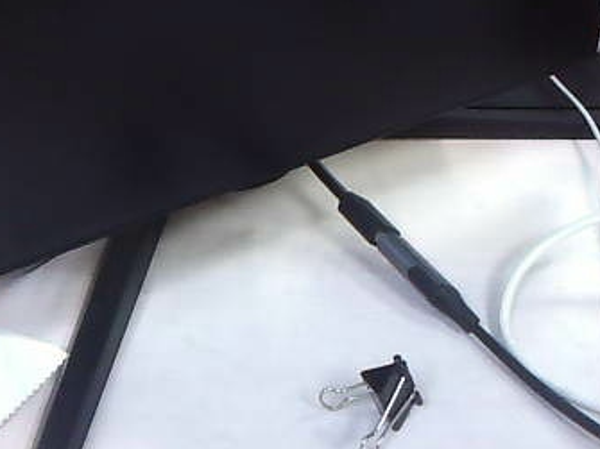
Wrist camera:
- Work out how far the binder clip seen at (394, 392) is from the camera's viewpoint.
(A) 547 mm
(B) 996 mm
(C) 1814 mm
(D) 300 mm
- D
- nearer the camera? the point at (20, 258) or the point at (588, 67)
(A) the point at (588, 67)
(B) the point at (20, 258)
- B
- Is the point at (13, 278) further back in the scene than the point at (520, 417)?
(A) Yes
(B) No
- A
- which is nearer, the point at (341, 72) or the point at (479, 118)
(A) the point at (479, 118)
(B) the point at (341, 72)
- B
